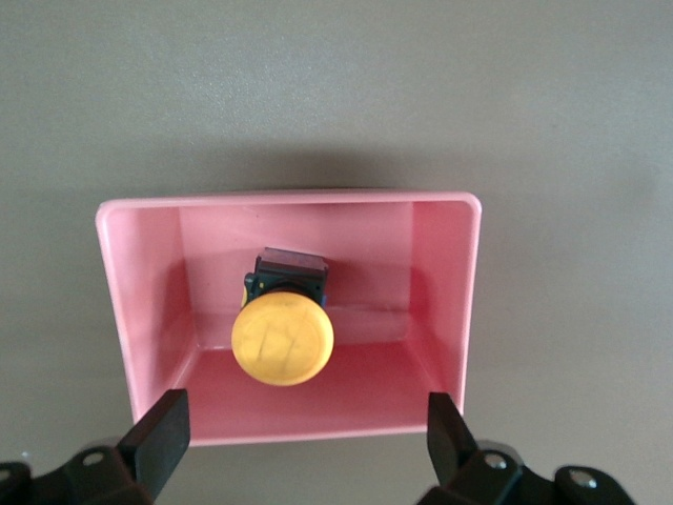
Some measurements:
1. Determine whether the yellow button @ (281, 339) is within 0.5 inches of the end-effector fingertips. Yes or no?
No
